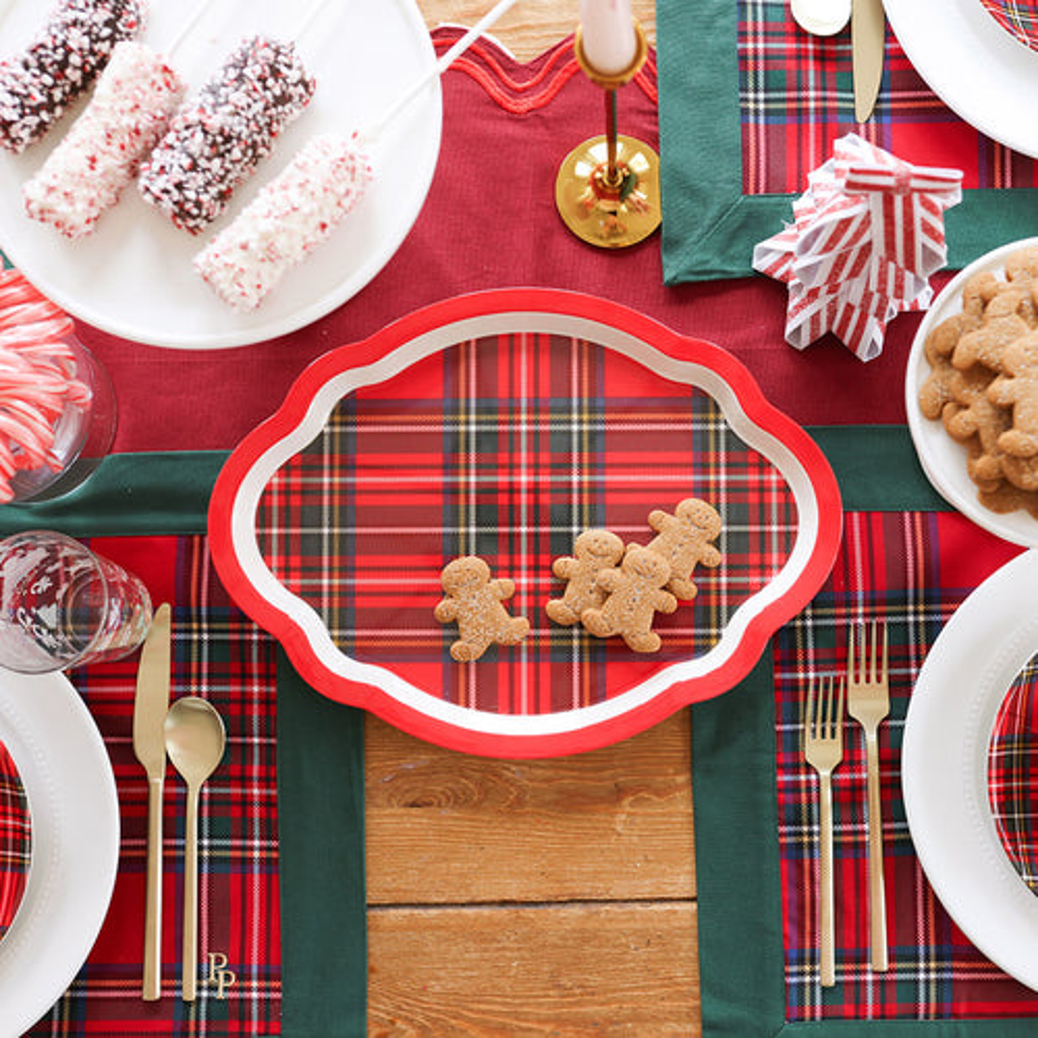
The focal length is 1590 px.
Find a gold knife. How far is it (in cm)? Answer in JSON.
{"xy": [154, 771], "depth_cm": 94.2}
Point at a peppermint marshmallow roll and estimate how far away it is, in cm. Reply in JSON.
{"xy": [225, 131], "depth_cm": 82.5}
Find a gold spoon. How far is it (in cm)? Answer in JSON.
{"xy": [194, 769], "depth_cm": 94.3}
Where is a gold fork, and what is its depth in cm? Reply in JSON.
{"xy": [872, 715], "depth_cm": 94.0}
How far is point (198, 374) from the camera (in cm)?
95.5
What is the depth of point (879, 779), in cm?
94.2
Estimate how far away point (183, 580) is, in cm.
95.4
